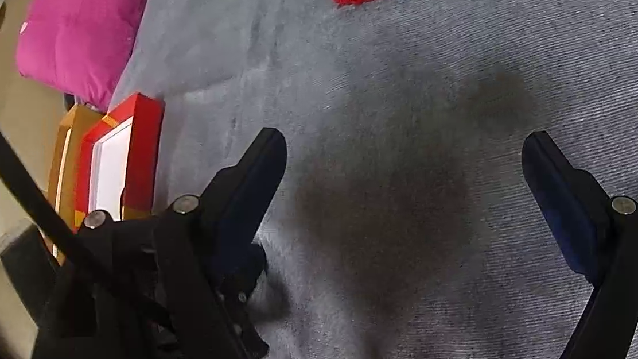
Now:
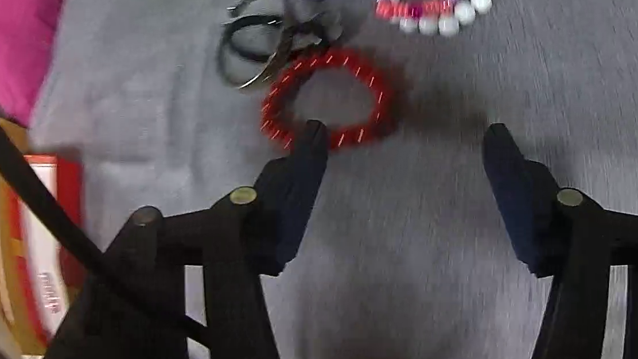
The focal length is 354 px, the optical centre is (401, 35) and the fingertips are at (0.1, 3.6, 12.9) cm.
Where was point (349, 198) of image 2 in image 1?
[398, 21]
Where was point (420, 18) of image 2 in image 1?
out of view
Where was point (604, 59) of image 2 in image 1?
out of view
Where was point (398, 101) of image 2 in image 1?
out of view
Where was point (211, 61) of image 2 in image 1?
out of view
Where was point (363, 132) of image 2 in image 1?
out of view
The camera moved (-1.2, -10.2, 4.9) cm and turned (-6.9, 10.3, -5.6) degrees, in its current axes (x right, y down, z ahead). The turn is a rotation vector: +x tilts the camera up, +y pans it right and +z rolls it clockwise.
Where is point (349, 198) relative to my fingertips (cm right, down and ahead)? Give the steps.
In image 1: (398, 21)
Lens distortion: large, but it mostly cancels out here
With the camera's turn undone = (398, 21) rotated by (6.9, -10.3, 5.6) degrees = (337, -26)
Parallax in y = -26 - 198 = -224 px
Pixels from centre = -26 - 35 = -61 px
Depth = (focal length × move down - pixels from centre × move ahead) / parallax = (354 × (-10.2) - (-61) × 4.9) / (-224) = (-3610.8 - (-298.9)) / (-224) = -3311.9 / (-224) = 14.8 cm
Right of the camera ≈ -2.4 cm
Down from the camera ≈ 7.4 cm
From the fingertips = (right, down, depth) - fingertips = (-2.4, 7.4, 14.8) - (0.1, 3.6, 12.9) = (-2.5, 3.8, 1.9) cm
Is that point where the fingertips would close? no
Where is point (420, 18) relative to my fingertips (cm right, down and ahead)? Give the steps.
In image 1: out of view, so can't triangulate
Estimated depth ≈ 16.0 cm
Right of the camera = (x - centre x) × depth / focal length = (420 - 401) × 16.0 / 354 = 0.9 cm
Down from the camera = (y - centre y) × depth / focal length = (18 - 35) × 16.0 / 354 = -0.8 cm
From the fingertips = (right, down, depth) - fingertips = (0.9, -0.8, 16.0) - (0.1, 3.6, 12.9) = (0.8, -4.4, 3.1) cm
Is that point where the fingertips would close? no
